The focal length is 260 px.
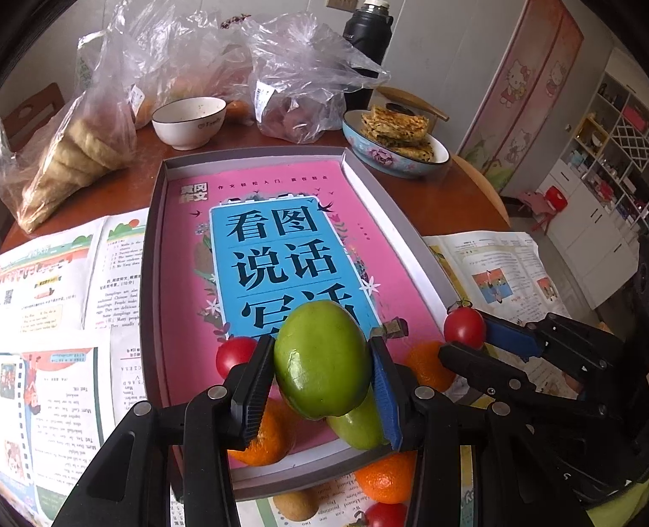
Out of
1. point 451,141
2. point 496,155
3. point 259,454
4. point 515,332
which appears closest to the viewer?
point 259,454

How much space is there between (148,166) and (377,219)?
31.2 cm

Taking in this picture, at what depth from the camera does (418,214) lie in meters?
0.33

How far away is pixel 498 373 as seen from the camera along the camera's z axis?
0.10 m

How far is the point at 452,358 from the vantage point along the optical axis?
12.5cm

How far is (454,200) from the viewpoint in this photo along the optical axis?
0.38 meters

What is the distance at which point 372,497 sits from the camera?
105 millimetres

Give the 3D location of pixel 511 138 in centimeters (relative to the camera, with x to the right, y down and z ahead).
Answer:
(139.1, -95.8, 142.1)

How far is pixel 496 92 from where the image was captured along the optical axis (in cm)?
108.4

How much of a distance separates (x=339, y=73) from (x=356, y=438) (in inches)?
16.11

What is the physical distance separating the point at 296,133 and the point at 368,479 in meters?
0.42

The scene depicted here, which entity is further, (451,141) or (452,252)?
(451,141)

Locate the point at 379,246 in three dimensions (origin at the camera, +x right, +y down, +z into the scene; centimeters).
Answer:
(5.4, -1.7, 25.1)

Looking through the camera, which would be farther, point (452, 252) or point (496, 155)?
point (496, 155)

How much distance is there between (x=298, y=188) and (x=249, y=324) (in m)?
0.17

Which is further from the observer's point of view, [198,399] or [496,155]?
[496,155]

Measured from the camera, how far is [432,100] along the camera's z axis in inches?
43.86

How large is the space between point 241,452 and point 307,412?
0.05 meters

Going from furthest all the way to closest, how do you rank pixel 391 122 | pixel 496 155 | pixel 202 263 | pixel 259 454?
pixel 496 155, pixel 391 122, pixel 202 263, pixel 259 454

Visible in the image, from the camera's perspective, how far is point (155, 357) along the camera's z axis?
133 millimetres

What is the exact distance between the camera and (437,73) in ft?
3.21

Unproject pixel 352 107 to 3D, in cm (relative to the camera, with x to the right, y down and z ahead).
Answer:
(6.0, -34.5, 50.2)

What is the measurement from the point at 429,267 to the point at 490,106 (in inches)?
65.94
